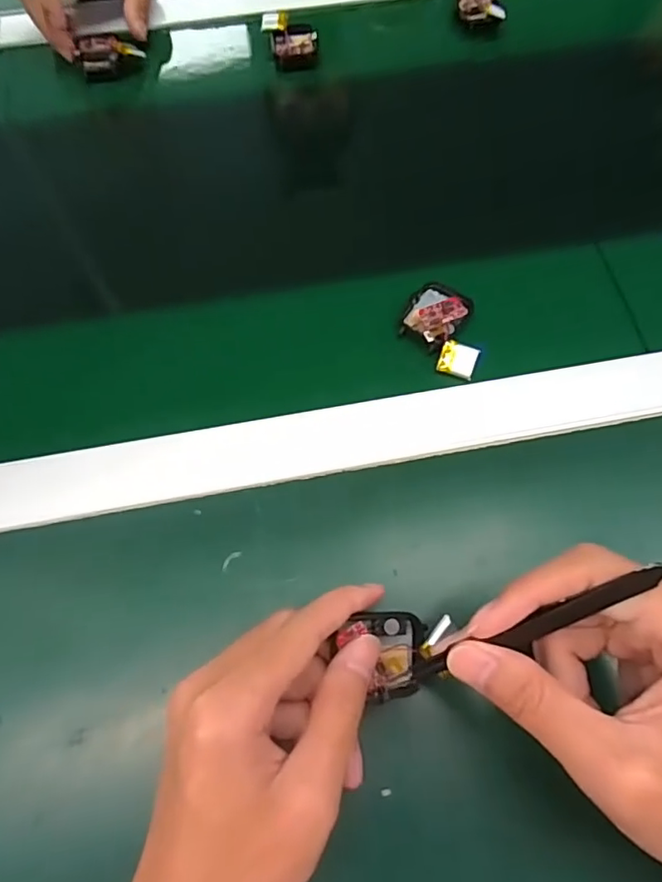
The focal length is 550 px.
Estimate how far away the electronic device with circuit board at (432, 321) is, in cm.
34.9
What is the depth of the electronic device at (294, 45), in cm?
46.5
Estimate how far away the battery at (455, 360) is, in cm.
33.6
